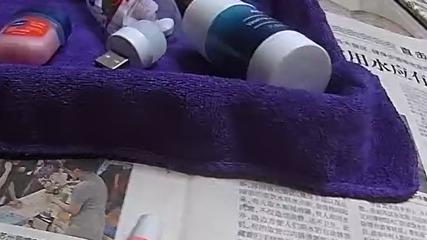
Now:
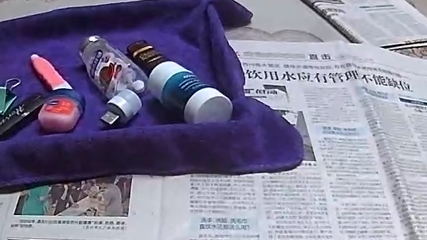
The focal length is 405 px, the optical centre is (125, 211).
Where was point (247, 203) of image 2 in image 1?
out of view
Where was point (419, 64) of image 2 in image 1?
out of view
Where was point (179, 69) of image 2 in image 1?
[238, 3]
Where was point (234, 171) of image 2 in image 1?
[318, 189]
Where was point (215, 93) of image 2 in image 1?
[307, 41]
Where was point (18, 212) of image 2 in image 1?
out of view
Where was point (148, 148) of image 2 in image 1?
[173, 116]
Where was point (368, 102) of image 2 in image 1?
out of view
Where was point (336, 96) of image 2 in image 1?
out of view
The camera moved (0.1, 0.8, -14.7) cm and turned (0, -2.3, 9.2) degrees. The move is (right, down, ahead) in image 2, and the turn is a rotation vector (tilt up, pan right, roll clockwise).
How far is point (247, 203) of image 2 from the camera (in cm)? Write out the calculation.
Match in image 1: out of view, so can't triangulate
Depth by eye ≈ 28.5 cm
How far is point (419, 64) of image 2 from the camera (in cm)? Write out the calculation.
Match in image 1: out of view, so can't triangulate
Depth by eye ≈ 35.8 cm
